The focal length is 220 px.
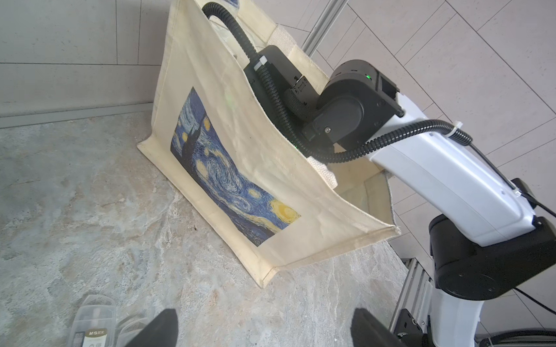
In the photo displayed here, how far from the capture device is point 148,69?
17.60 inches

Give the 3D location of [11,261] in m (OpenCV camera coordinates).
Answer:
(-0.329, 0.101, 0.243)

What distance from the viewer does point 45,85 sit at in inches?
13.87

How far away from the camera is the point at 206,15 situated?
0.238 metres

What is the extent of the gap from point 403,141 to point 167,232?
0.363m

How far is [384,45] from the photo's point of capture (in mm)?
631

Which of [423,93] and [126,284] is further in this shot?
[423,93]

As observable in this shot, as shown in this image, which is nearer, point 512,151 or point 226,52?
point 226,52

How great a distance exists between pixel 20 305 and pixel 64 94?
0.321 metres

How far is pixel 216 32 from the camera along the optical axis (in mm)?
227

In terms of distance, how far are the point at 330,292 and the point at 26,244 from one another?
0.520 m

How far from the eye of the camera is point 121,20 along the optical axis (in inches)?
14.27

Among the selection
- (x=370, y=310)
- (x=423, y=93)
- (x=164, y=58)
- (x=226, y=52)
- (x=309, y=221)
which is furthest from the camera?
(x=423, y=93)

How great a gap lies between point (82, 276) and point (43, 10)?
1.142 ft

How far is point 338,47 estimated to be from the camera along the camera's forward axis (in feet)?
2.289

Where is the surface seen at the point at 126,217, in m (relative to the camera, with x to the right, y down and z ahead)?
(-0.245, 0.068, 0.337)

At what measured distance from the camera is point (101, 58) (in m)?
0.379

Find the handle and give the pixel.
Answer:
(321,171)
